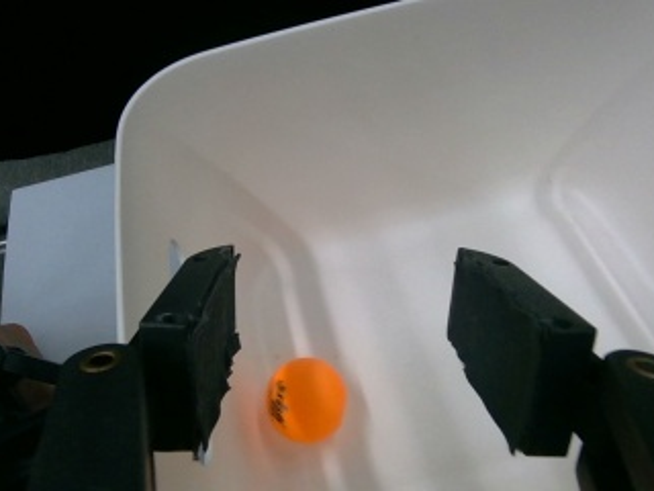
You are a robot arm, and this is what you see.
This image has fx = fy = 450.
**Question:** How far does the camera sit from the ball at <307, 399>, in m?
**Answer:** 0.223 m

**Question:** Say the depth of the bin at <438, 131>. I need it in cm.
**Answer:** 23.5 cm

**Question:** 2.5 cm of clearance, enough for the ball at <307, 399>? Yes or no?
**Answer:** no

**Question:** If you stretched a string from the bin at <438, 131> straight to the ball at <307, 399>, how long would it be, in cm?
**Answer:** 15.5 cm

